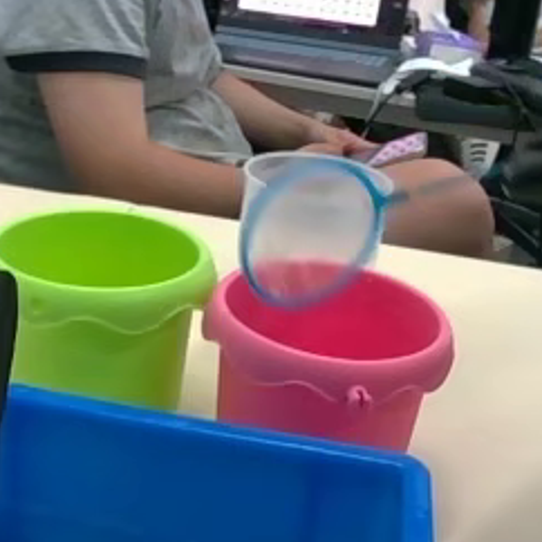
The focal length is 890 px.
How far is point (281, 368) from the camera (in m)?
0.39
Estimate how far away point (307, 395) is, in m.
0.39
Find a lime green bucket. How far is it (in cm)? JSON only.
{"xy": [88, 298], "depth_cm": 41.2}
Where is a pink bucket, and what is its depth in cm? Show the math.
Position in the image: (341, 370)
Opposite edges: (204, 331), (447, 371)
Apparent size = √((447 - 204)² + (371 - 331)²) = 246 px
Physical size ≈ 11.5 cm
Distance from the camera = focal length × physical size / apparent size = 890 × 11.5 / 246 = 41.6 cm
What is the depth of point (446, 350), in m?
0.40
